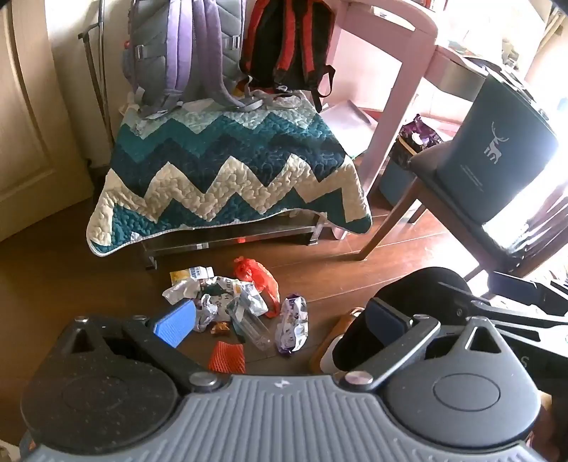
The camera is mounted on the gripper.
Question: Would you say the red plastic bag at (x=257, y=277) sits under 50 inches away from the camera?
Options: No | Yes
Answer: Yes

Question: Would you say the zigzag quilt at (x=227, y=178) sits under 57 inches away from the camera?
Options: No | Yes
Answer: Yes

Question: Would you say the purple wrapper at (x=293, y=322) sits under 40 inches away from the camera?
Options: Yes | No
Answer: Yes

Question: Would you say the spot at pixel (x=489, y=140) sits under 30 inches away from the camera?
Options: No | Yes
Answer: Yes

Question: Would you say the red-black backpack at (x=288, y=43) sits under 18 inches away from the camera?
Options: No | Yes
Answer: No

Question: Would you say the pink desk at (x=409, y=65) sits under 8.8 inches away from the camera?
Options: Yes | No
Answer: No

Question: Given the spot at pixel (x=203, y=209) and the spot at pixel (x=464, y=153), return the one farther from the camera.
Options: the spot at pixel (x=203, y=209) | the spot at pixel (x=464, y=153)
Answer: the spot at pixel (x=203, y=209)

Question: Could you figure out which of the wooden chair at (x=440, y=178) and the spot at pixel (x=248, y=277) is farther away?
Options: the spot at pixel (x=248, y=277) | the wooden chair at (x=440, y=178)
Answer: the spot at pixel (x=248, y=277)

